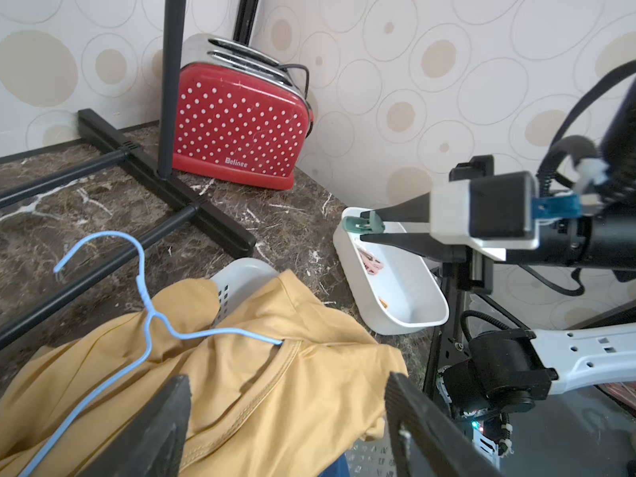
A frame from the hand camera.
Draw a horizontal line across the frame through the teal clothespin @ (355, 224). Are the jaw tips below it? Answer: yes
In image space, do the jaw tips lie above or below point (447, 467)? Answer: above
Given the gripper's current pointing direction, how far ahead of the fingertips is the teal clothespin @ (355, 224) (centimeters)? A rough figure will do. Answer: 17
